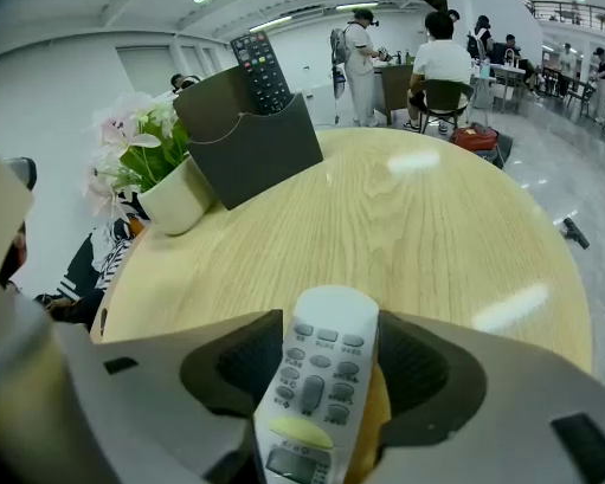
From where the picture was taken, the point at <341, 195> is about 0.193 metres away.
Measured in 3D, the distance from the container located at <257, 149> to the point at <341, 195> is 0.125 metres.
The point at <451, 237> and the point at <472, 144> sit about 1.103 metres from each other.
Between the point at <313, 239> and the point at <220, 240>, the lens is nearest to the point at <313, 239>.
